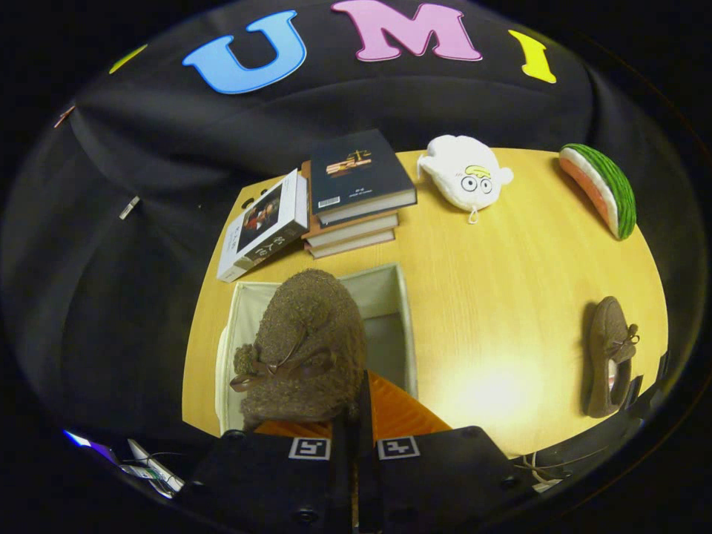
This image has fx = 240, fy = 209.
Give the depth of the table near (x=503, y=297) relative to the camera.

Roughly 0.339 metres.

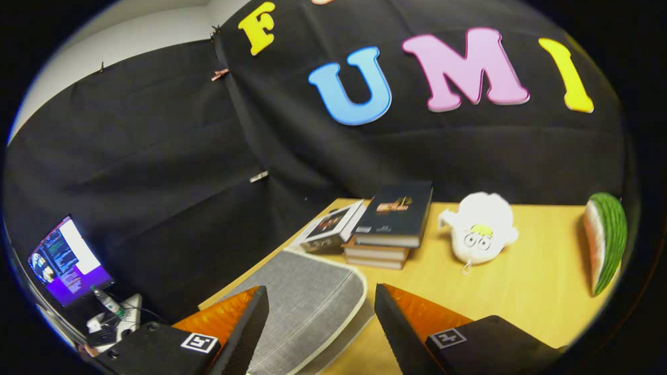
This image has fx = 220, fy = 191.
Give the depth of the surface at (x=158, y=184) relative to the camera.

Roughly 0.797 metres.

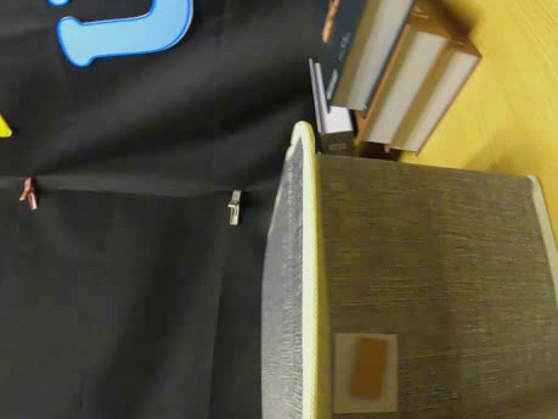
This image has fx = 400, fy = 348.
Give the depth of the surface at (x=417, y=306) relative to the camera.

Roughly 0.174 metres.

